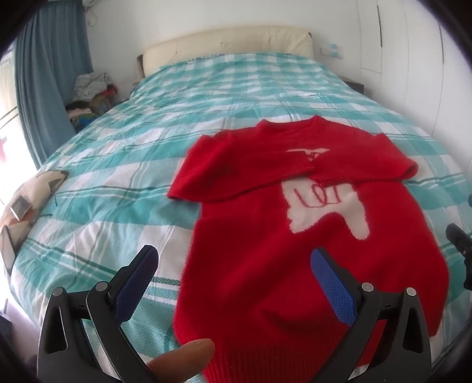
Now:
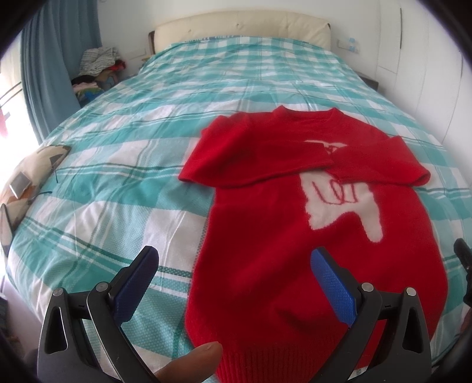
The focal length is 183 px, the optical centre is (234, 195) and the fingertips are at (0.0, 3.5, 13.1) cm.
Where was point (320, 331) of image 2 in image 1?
[308, 331]
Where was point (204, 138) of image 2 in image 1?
[189, 158]
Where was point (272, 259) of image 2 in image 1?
[255, 264]
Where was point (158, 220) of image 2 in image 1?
[150, 235]
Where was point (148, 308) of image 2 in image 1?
[142, 315]
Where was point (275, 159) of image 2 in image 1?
[257, 171]
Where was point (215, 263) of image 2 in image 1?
[201, 271]
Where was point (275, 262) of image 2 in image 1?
[259, 266]
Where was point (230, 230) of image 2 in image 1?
[215, 240]
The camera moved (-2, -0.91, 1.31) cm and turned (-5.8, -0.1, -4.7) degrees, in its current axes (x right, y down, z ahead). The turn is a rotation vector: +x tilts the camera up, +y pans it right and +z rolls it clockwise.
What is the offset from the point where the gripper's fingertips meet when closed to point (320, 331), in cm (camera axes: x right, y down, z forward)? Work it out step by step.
Same point in image 1: (308, 331)
Lens distortion: too large to triangulate
Depth ≈ 10.8 cm
Right of the camera ≈ 7.3 cm
Down from the camera ≈ 11.5 cm
Offset = (right, down, depth) - fingertips = (7.3, 11.5, 10.8) - (0.0, 3.5, 13.1) = (7.3, 8.0, -2.3) cm
Is that point where the fingertips would close? no
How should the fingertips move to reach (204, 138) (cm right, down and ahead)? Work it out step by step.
Same point in image 1: (189, 158)
Lens distortion: small
With the camera's turn undone = (189, 158) rotated by (5.8, 0.1, 4.7) degrees = (192, 135)
Parallax in x = 192 - 204 = -12 px
Pixels from centre = 192 - 234 = -42 px
Depth = (focal length × move right - pixels from centre × move ahead) / parallax = (183 × (-2) - (-42) × 1.31) / (-12) = (-366 - (-55.02)) / (-12) = -310.98 / (-12) = 25.9 cm
Right of the camera ≈ -4.4 cm
Down from the camera ≈ -8.4 cm
Offset = (right, down, depth) - fingertips = (-4.4, -8.4, 25.9) - (0.0, 3.5, 13.1) = (-4.4, -11.9, 12.8) cm
Is that point where the fingertips would close? no
